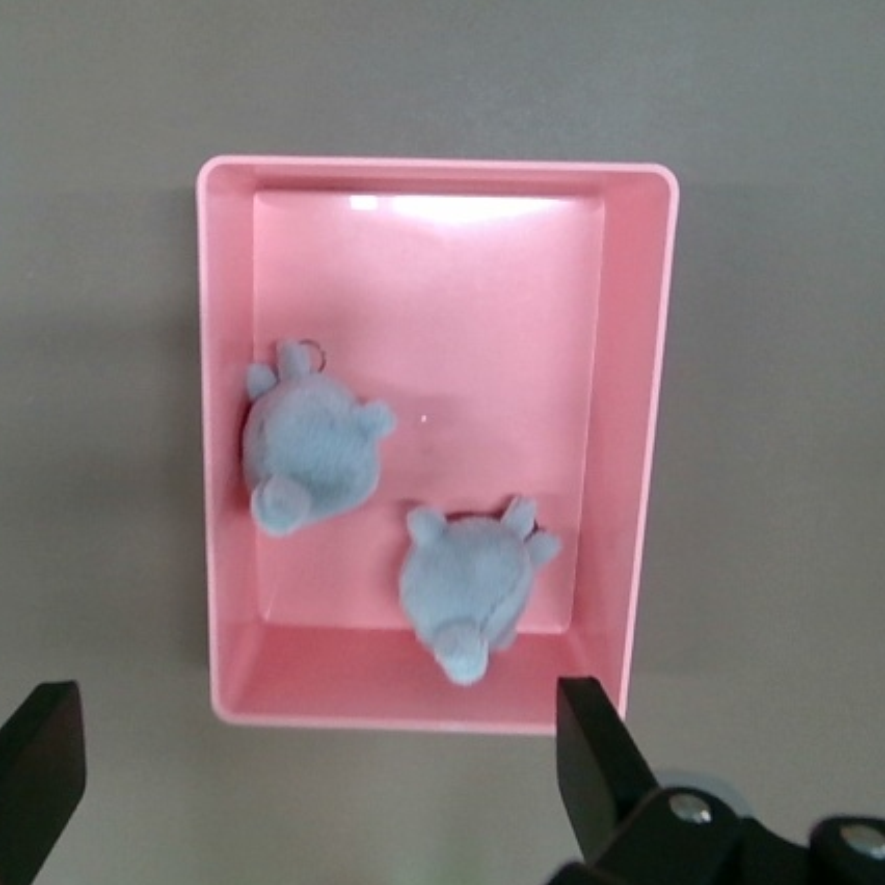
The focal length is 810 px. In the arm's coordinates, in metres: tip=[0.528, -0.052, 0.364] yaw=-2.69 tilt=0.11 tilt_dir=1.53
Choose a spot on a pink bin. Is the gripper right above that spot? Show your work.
Pink bin: at (480, 293)
Going straight down, the gripper lands at: (379, 372)
Offset right in the picture: about 0.065 m
Offset up in the picture: about 0.051 m
Picture right, in the arm's axes = (cos(yaw), sin(yaw)) = (cos(-2.69), sin(-2.69)) = (-0.900, -0.436)
Picture up, in the arm's axes = (-sin(yaw), cos(yaw)) = (0.436, -0.900)
Move = offset right * picture right + offset up * picture up = 0.065 * (-0.900, -0.436) + 0.051 * (0.436, -0.900) = (-0.036, -0.074) m
New position = tip + move = (0.528, -0.052) + (-0.036, -0.074) = (0.492, -0.126) m
Length of the move = sqrt((-0.036)^2 + (-0.074)^2) = 0.082 m
Lined up (within 0.02 m)? 0.082 >= 0.02, so no
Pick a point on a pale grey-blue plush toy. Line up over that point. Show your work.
Pale grey-blue plush toy: at (466, 578)
Going straight down, the gripper lands at: (379, 372)
Offset right in the picture: about 0.054 m
Offset up in the picture: about -0.114 m
Picture right, in the arm's axes = (cos(yaw), sin(yaw)) = (cos(-2.69), sin(-2.69)) = (-0.900, -0.436)
Picture up, in the arm's axes = (-sin(yaw), cos(yaw)) = (0.436, -0.900)
Move = offset right * picture right + offset up * picture up = 0.054 * (-0.900, -0.436) + (-0.114) * (0.436, -0.900) = (-0.098, 0.079) m
New position = tip + move = (0.528, -0.052) + (-0.098, 0.079) = (0.430, 0.027) m
Length of the move = sqrt((-0.098)^2 + 0.079^2) = 0.126 m
Already lined up (within 0.02 m)? 0.126 >= 0.02, so no
